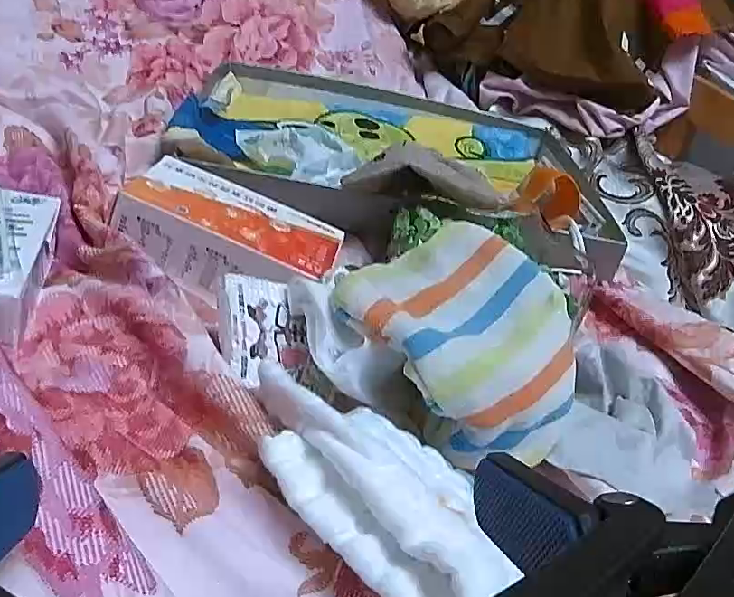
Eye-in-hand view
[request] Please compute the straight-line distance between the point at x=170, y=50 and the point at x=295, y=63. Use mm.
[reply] 146 millimetres
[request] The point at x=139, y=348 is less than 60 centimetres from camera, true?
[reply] yes
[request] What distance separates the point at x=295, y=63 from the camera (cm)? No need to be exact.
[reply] 72 centimetres
